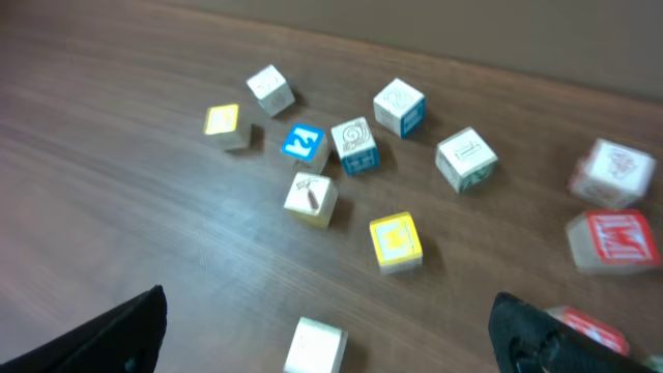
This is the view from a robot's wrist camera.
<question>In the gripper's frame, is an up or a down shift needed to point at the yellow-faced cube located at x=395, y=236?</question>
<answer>Go down.</answer>
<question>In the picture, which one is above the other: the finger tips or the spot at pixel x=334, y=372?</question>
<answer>The finger tips appear above the spot at pixel x=334, y=372 in the picture.</answer>
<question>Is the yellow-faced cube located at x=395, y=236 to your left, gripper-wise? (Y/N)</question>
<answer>N</answer>
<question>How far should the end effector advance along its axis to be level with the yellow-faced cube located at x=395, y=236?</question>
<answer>0.123 m along the approach axis.</answer>
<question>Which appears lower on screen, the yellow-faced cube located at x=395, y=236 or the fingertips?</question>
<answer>The fingertips are lower in the frame.</answer>
